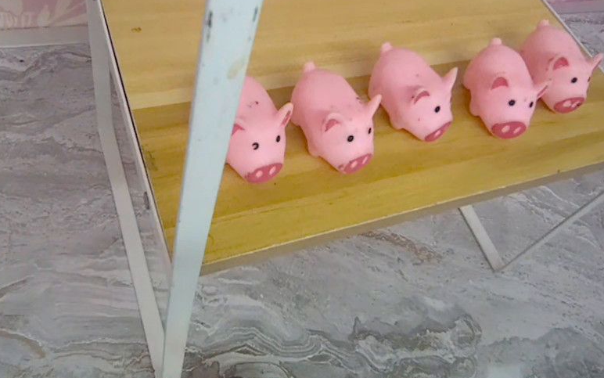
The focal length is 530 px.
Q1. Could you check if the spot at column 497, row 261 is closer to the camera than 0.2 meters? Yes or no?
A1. No.

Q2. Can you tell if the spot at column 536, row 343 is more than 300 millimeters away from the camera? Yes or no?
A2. Yes.

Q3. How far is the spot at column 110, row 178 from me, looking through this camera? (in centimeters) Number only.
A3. 39.8

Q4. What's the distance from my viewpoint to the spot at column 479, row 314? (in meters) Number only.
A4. 0.430

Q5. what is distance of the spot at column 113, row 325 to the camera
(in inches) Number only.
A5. 13.6

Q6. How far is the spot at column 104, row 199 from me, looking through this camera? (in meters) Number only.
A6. 0.388

